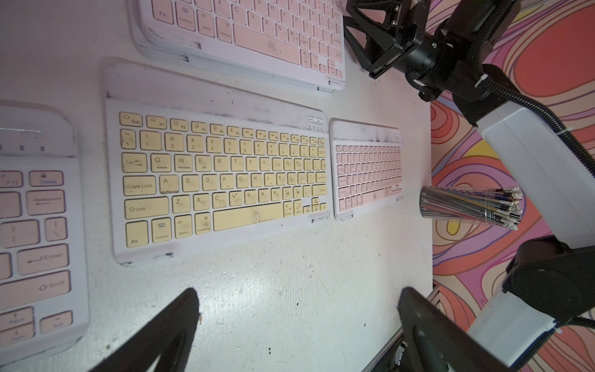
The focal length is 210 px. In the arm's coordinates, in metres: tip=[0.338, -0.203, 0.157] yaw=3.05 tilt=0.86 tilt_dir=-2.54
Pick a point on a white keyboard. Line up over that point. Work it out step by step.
White keyboard: at (282, 37)
Spot straight below the gripper: (200, 244)
Offset right in the image ≈ 0.081 m
Offset up in the image ≈ 0.214 m
Image right, in the arm's axes = (cos(yaw), sin(yaw)) = (cos(3.05), sin(3.05)) = (-0.996, 0.091)
Image up, in the arm's axes = (-sin(yaw), cos(yaw)) = (-0.091, -0.996)
Move = offset right · image right + offset up · image up = 0.081 · (-0.996, 0.091) + 0.214 · (-0.091, -0.996) = (-0.100, -0.206) m
Goal = tip + move = (0.338, -0.203) + (-0.100, -0.206) = (0.238, -0.409) m
Distance to move = √((-0.100)² + (-0.206)²) = 0.229 m
Lined up already (within 0.02 m)? 0.229 ≥ 0.02, so no
